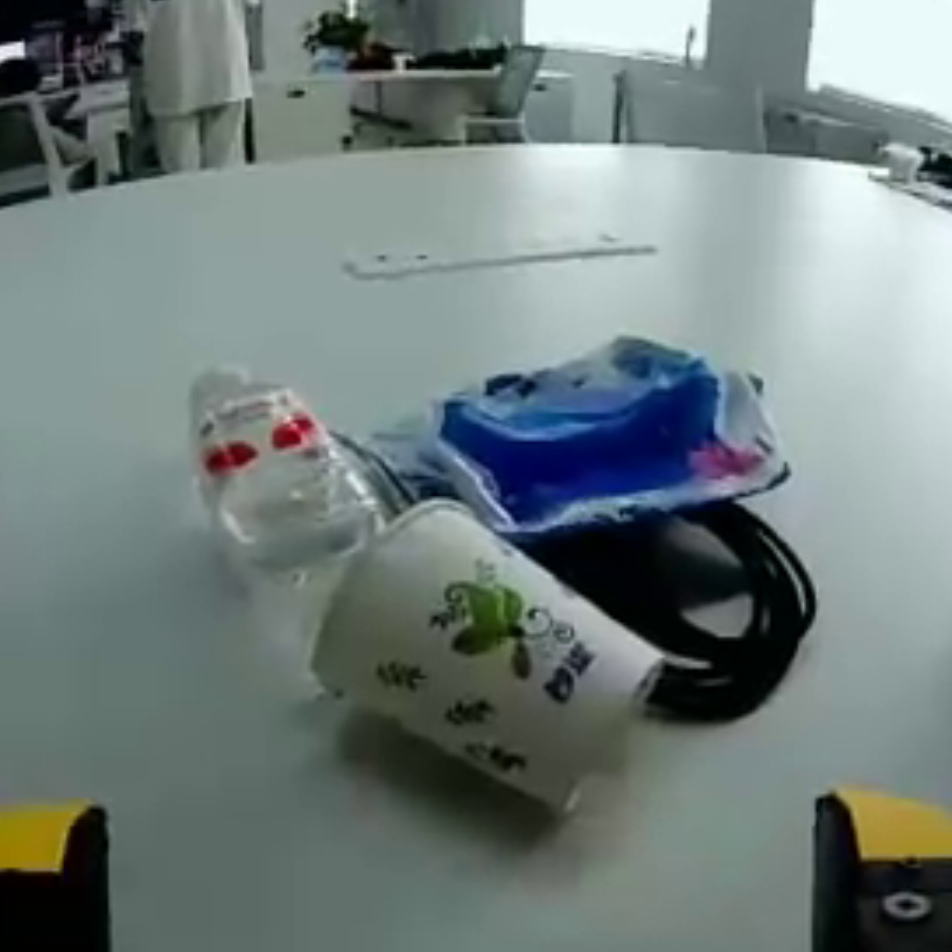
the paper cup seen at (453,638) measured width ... 5.6 cm
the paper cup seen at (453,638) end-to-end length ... 8.5 cm
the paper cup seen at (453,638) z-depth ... 18.8 cm
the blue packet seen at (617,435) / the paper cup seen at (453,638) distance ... 13.8 cm
